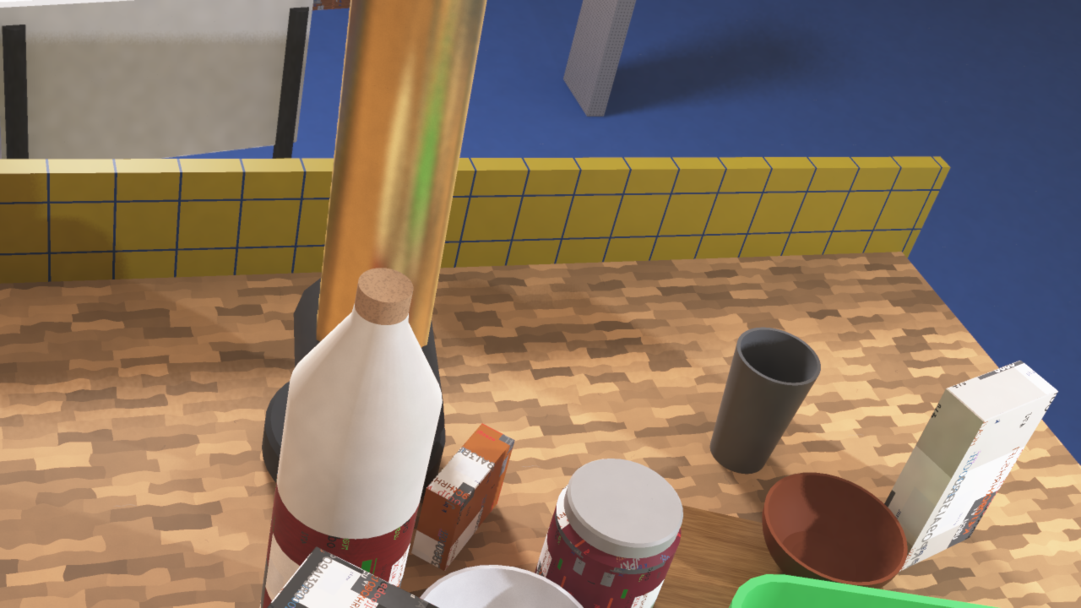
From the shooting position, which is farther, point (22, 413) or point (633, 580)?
point (22, 413)

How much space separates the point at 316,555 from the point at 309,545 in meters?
0.10

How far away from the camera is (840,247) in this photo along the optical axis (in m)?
1.43

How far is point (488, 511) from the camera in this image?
1.03 metres

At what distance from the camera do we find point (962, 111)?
398.7 centimetres

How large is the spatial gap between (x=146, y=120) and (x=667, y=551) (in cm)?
120.1

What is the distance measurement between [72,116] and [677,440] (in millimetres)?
1045

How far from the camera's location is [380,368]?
2.405 feet

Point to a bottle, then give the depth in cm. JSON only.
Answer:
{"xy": [355, 441], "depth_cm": 73.9}

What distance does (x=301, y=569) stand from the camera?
68.5cm

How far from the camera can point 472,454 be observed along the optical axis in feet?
3.22

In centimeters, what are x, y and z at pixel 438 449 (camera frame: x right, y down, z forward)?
(-7.8, 11.2, 103.2)

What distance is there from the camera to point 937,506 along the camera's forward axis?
1.04 meters

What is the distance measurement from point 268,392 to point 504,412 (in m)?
0.20

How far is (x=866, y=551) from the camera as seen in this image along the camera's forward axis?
1072 millimetres

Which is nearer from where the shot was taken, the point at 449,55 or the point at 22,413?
the point at 449,55

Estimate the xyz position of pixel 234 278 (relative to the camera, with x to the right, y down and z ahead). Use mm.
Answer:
(-272, -23, 1194)
